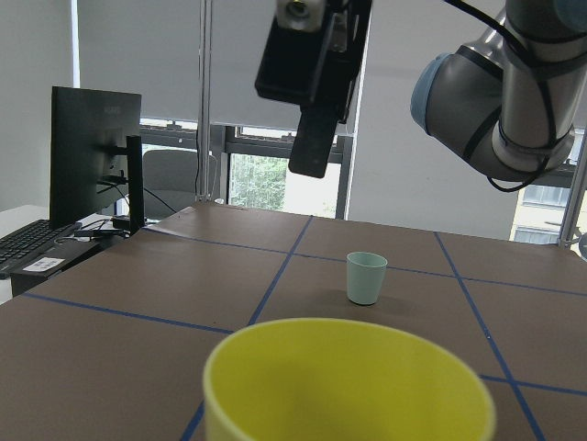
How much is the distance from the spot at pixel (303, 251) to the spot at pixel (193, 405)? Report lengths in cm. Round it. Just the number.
59

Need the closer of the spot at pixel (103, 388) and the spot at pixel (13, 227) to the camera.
spot at pixel (103, 388)

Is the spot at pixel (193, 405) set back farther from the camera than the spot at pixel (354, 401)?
Yes.

